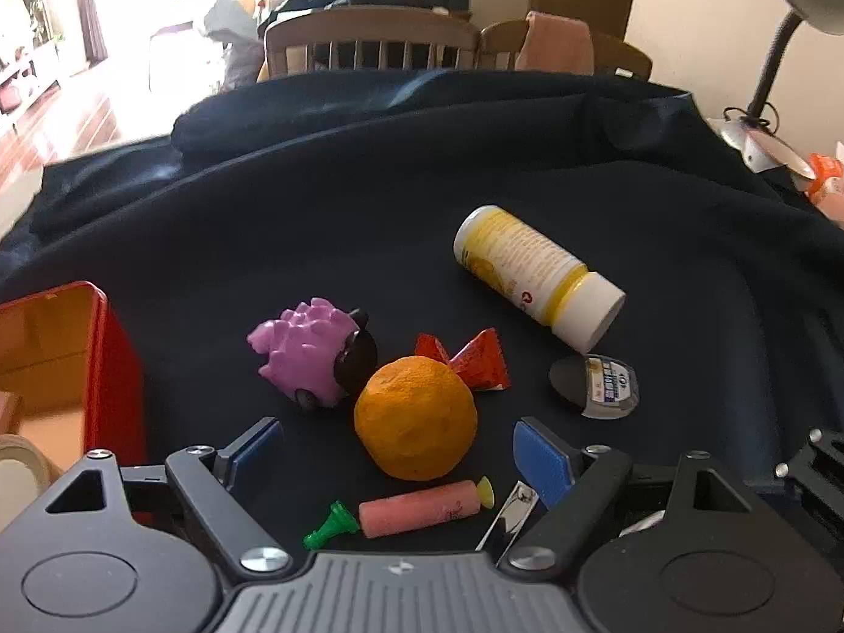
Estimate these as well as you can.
**If every pixel's x is replaced by image width minus x, does the bottle @ (x=507, y=254) then sit to the left or right of the purple spiky toy?**
Left.

**Seen from the camera, does reaching the bottle @ (x=507, y=254) from its right put the hand between the purple spiky toy and the bottle @ (x=507, y=254)?**
No.

